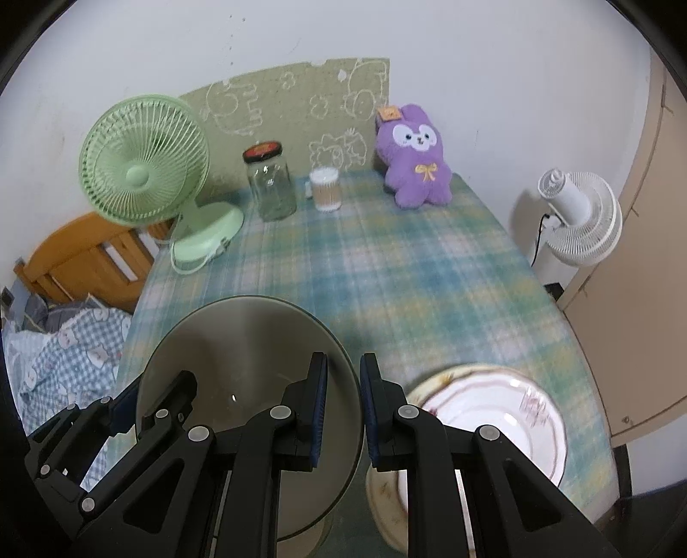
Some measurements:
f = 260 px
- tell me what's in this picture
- a black gripper is at a round grey dish above a table with a plaid cloth, with plates, a green fan, a jar and a purple plush toy around it.
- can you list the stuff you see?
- two fans, a glass jar, cotton swabs, a purple plush toy, plates, a grey round dish, a black gripper
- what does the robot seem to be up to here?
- it seems to be handling a round grey dish over a table.
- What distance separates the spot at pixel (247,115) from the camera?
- about 42 cm
